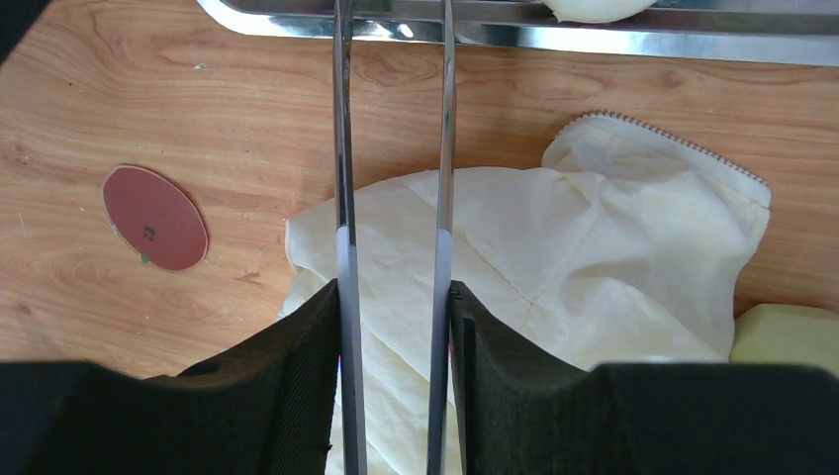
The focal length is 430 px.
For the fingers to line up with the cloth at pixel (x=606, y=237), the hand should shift 0.088 m right.
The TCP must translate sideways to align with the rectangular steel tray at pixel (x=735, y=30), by 0.146 m right.
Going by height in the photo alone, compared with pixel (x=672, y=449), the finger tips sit higher.
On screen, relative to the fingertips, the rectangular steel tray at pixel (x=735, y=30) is higher.
